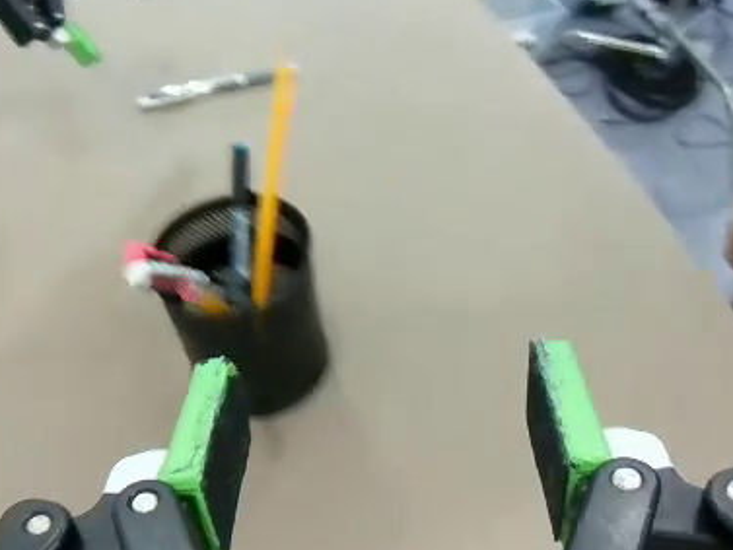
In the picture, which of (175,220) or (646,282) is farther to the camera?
(646,282)

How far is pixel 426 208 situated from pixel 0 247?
0.32m

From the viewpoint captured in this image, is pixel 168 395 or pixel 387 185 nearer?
pixel 168 395

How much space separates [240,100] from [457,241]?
0.24 metres

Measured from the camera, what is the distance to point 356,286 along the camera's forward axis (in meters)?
0.44

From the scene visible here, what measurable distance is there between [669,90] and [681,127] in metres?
0.13

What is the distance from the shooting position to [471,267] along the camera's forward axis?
44.6cm

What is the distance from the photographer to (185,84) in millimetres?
596

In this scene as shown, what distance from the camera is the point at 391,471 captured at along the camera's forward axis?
360mm

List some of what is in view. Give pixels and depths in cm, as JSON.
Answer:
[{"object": "dark pen", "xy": [236, 179], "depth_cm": 33.0}]

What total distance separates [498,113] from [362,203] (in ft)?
0.48

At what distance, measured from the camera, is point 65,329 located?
16.81 inches

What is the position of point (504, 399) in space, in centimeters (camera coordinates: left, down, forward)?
(-7.6, 7.0, 38.3)

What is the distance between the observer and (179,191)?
50.4 cm

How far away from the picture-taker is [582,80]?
201.5 centimetres

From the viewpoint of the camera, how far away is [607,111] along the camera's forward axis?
191.3cm

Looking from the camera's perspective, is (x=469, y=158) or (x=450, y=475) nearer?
(x=450, y=475)

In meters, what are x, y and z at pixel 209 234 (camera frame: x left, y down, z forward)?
(0.083, -0.021, 0.363)
